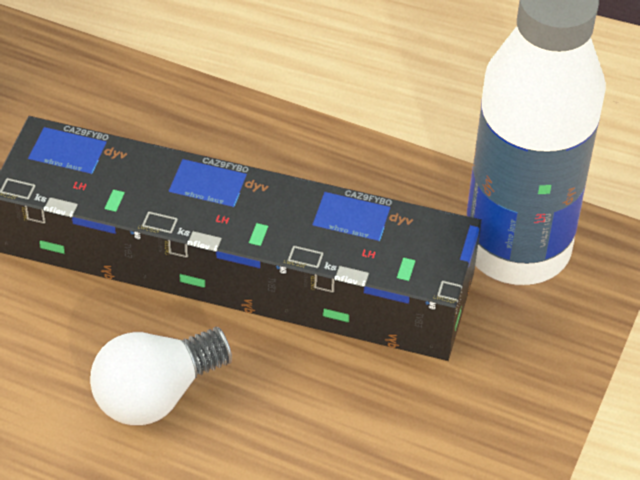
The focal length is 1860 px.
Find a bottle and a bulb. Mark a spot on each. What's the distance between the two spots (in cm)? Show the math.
Bottle: pixel (536, 141), depth ≈ 74.0 cm
Bulb: pixel (152, 372), depth ≈ 73.8 cm
Gap across the image ≈ 17.8 cm
Depth gap = 74.0 - 73.8 = 0.2 cm
Straight-line distance = √(gap across the image² + depth gap²) = √(17.8² + 0.2²) = 17.8 cm
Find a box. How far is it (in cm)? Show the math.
Position in the image: (238, 236)
Edge pixels: (217, 305), (250, 166)
Apparent size = √((250 - 217)² + (305 - 166)²) = 143 px
Actual size ≈ 6.1 cm
Distance = focal length · actual size / apparent size = 1860 · 6.1 / 143 = 79.3 cm
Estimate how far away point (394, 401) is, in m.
0.773
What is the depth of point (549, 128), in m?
0.733
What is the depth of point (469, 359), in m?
0.787
